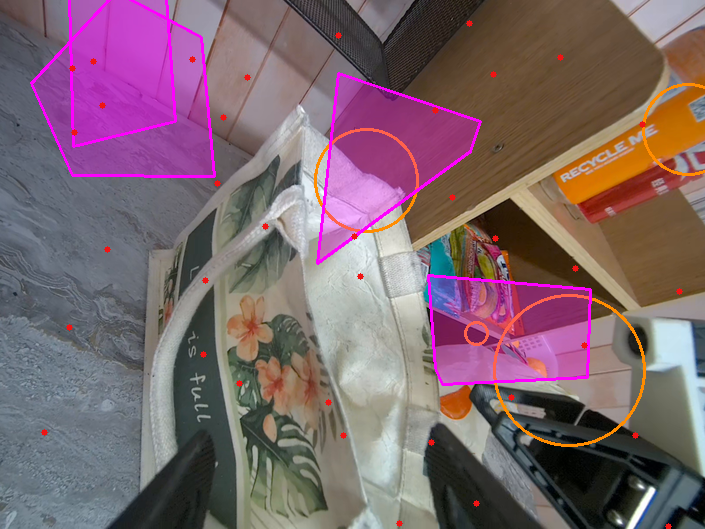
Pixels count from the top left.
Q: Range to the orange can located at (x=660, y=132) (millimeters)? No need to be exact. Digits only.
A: 217
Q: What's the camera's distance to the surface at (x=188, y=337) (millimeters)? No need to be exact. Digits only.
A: 208
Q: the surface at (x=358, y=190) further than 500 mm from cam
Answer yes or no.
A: no
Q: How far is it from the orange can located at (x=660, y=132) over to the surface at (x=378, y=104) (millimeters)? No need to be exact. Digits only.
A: 273
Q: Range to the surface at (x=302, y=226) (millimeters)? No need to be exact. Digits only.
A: 158
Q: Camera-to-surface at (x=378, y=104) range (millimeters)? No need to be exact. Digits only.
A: 401
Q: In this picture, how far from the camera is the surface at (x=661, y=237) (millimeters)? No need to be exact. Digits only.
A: 409
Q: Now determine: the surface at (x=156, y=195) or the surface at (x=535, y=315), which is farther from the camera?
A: surface at (x=535, y=315)
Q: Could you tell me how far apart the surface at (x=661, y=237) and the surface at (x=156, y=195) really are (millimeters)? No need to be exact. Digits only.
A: 637
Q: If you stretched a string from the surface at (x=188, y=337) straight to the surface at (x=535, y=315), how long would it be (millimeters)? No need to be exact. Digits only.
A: 481
